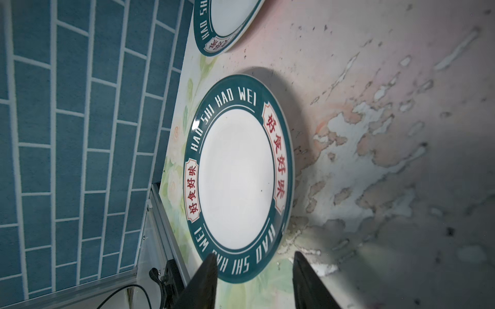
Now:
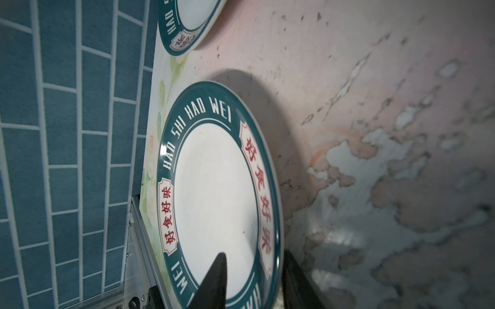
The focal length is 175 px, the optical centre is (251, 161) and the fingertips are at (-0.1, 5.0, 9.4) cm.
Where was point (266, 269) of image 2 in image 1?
[279, 209]
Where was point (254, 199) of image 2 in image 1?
[271, 162]
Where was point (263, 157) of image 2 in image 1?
[282, 126]
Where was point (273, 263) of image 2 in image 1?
[286, 201]
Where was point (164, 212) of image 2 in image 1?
[189, 187]
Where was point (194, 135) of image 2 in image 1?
[221, 120]
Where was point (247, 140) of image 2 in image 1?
[269, 117]
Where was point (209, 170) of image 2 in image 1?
[233, 147]
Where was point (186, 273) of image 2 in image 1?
[207, 236]
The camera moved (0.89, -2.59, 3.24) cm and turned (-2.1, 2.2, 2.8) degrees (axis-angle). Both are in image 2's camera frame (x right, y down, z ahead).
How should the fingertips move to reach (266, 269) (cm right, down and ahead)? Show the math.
Same point in image 1: (279, 209)
Lens distortion: small
Corrected for the turn = (279, 209) rotated by (2.1, -2.2, -2.8) degrees = (274, 201)
Shift in y = 201 - 269 = -68 px
Pixels from centre = 201 - 161 = 40 px
Depth = (focal length * move down - pixels from centre * move ahead) / shift = (175 * (-2.59) - 40 * 3.24) / (-68) = (-453.25 - 129.6) / (-68) = -582.85 / (-68) = 8.6 cm
Right of the camera ≈ 0.7 cm
Down from the camera ≈ 5.0 cm
From the fingertips = (right, down, depth) - fingertips = (0.7, 5.0, 8.6) - (-0.1, 5.0, 9.4) = (0.8, 0.0, -0.8) cm
If I closed now, would that point be between the fingertips? yes
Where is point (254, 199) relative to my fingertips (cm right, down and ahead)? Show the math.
Same point in image 1: (271, 162)
Lens distortion: small
Corrected for the turn = (271, 162) rotated by (2.1, -2.2, -2.8) degrees = (264, 155)
Shift in y = 155 - 199 = -44 px
Pixels from centre = 155 - 161 = -6 px
Depth = (focal length * move down - pixels from centre * move ahead) / shift = (175 * (-2.59) - (-6) * 3.24) / (-44) = (-453.25 - (-19.44)) / (-44) = -433.81 / (-44) = 9.9 cm
Right of the camera ≈ 0.1 cm
Down from the camera ≈ 2.0 cm
From the fingertips = (right, down, depth) - fingertips = (0.1, 2.0, 9.9) - (-0.1, 5.0, 9.4) = (0.2, -3.0, 0.5) cm
If I closed now, would that point be between the fingertips? no
